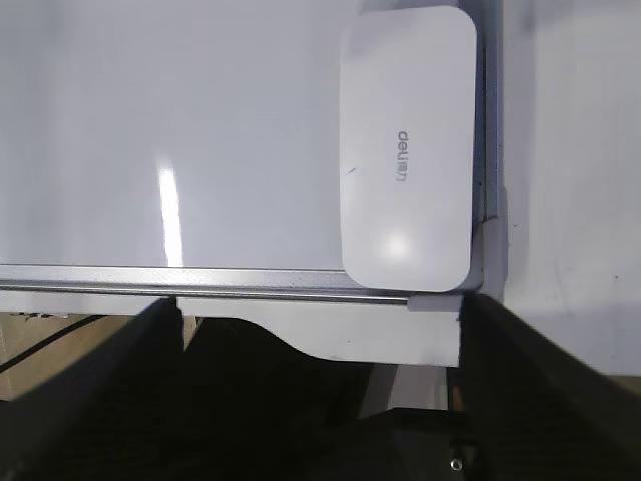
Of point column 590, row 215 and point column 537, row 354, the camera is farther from point column 590, row 215.
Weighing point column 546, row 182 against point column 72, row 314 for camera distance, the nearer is point column 546, row 182.
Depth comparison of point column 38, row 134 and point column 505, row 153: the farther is point column 38, row 134.
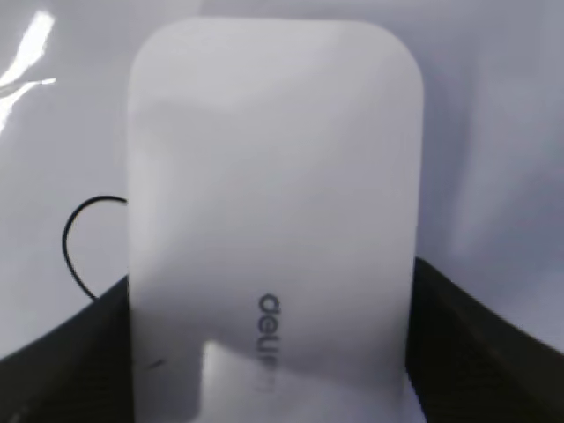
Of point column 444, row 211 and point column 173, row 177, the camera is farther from point column 444, row 211.
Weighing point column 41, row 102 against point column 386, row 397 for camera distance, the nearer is point column 386, row 397.
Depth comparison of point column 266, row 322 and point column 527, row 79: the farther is point column 527, row 79.
